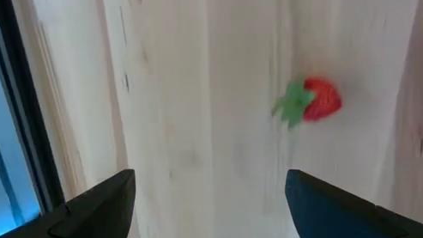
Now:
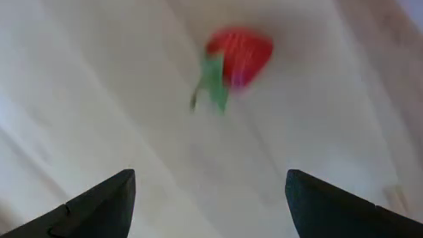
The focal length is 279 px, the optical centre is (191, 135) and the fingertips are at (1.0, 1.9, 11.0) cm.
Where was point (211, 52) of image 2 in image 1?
[306, 88]
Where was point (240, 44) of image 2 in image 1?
[328, 94]
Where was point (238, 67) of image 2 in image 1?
[316, 107]
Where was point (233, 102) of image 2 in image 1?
[299, 128]
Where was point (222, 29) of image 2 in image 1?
[320, 76]
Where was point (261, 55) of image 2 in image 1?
[334, 106]
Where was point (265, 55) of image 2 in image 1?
[339, 106]
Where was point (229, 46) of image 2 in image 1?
[321, 92]
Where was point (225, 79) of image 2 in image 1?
[304, 112]
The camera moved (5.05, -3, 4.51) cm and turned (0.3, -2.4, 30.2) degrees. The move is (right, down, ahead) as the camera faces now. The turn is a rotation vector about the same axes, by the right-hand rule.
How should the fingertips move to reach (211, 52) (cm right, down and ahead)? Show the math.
Same point in image 1: (306, 88)
Lens distortion: small
Corrected for the turn = (306, 88) rotated by (-0.3, 2.4, -30.2) degrees = (279, 33)
Parallax in x = 279 - 211 = 68 px
Pixels from centre = 279 - 191 = 88 px
Depth = (focal length * move right - pixels from centre * move ahead) / parallax = (279 * 5.05 - 88 * 4.51) / 68 = (1408.95 - 396.88) / 68 = 1012.07 / 68 = 14.9 cm
Right of the camera = (x - centre x) * depth / focal length = (211 - 191) * 14.9 / 279 = 1.1 cm
Down from the camera = (y - centre y) * depth / focal length = (52 - 135) * 14.9 / 279 = -4.4 cm
From the fingertips = (right, down, depth) - fingertips = (1.1, -4.4, 14.9) - (1.0, 1.9, 11.0) = (0.1, -6.3, 3.9) cm
Would the fingertips close on that exact spot? no
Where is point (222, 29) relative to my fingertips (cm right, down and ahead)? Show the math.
Same point in image 1: (320, 76)
Lens distortion: small
Corrected for the turn = (320, 76) rotated by (-0.3, 2.4, -30.2) degrees = (286, 16)
Parallax in x = 286 - 222 = 64 px
Pixels from centre = 286 - 191 = 95 px
Depth = (focal length * move right - pixels from centre * move ahead) / parallax = (279 * 5.05 - 95 * 4.51) / 64 = (1408.95 - 428.45) / 64 = 980.5 / 64 = 15.3 cm
Right of the camera = (x - centre x) * depth / focal length = (222 - 191) * 15.3 / 279 = 1.7 cm
Down from the camera = (y - centre y) * depth / focal length = (29 - 135) * 15.3 / 279 = -5.8 cm
From the fingertips = (right, down, depth) - fingertips = (1.7, -5.8, 15.3) - (1.0, 1.9, 11.0) = (0.7, -7.7, 4.3) cm
Would the fingertips close on that exact spot? no
